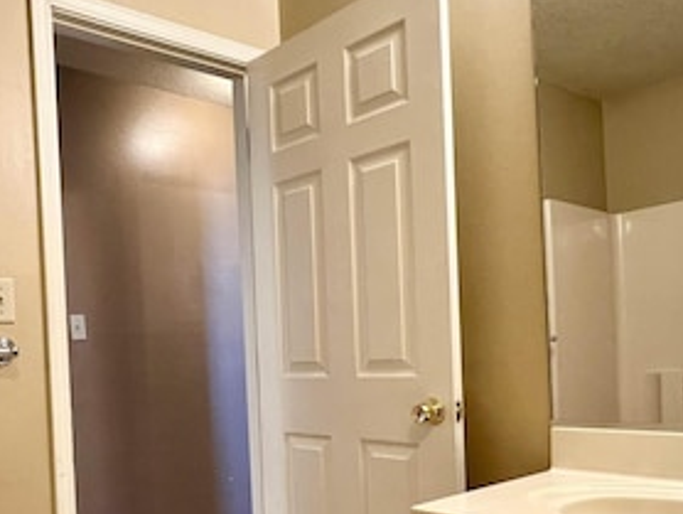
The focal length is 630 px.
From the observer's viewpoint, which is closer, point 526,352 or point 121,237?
point 526,352

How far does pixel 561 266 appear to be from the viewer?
1.58 metres

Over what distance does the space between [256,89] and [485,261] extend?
866 mm

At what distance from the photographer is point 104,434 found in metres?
2.49

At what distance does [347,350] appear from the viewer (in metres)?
1.69

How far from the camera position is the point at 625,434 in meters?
1.41

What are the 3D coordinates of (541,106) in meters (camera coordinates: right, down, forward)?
(0.43, -0.32, 1.64)

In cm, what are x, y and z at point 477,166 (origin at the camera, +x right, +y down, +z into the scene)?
(31, -21, 173)

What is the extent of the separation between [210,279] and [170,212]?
37cm

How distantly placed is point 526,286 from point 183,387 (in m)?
1.76

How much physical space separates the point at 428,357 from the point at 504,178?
475mm

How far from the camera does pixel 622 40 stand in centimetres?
158

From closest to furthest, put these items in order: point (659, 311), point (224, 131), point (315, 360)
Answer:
point (659, 311) → point (315, 360) → point (224, 131)

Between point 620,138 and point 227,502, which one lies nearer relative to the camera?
point 620,138

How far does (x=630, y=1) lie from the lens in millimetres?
1580

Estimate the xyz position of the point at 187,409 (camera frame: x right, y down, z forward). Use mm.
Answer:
(-730, 720, 2818)

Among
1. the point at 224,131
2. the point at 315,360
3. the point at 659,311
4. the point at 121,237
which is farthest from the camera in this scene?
the point at 224,131

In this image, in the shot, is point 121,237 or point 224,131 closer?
point 121,237

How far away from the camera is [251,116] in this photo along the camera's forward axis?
202 centimetres

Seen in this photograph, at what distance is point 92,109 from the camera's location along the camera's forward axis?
2.68 metres

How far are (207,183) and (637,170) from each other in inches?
78.7

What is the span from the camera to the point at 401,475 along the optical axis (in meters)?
1.56

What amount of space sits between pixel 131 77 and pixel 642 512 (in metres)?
2.42
